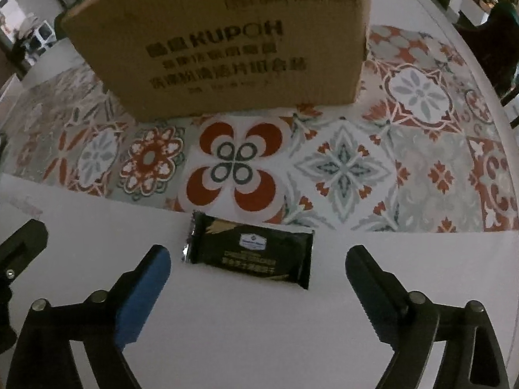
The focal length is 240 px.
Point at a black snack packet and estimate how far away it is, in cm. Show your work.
Location: (259, 251)
Edge pixels: (244, 273), (255, 226)
Apparent size = √((255 - 244)² + (273 - 226)²) = 48 px
Actual size ≈ 3.4 cm
Depth = focal length · actual size / apparent size = 240 · 3.4 / 48 = 17.0 cm
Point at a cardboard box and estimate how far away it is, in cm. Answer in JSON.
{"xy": [251, 18], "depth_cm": 12.8}
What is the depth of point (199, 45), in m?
0.148
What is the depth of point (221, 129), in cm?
21.8
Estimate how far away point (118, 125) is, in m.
0.254
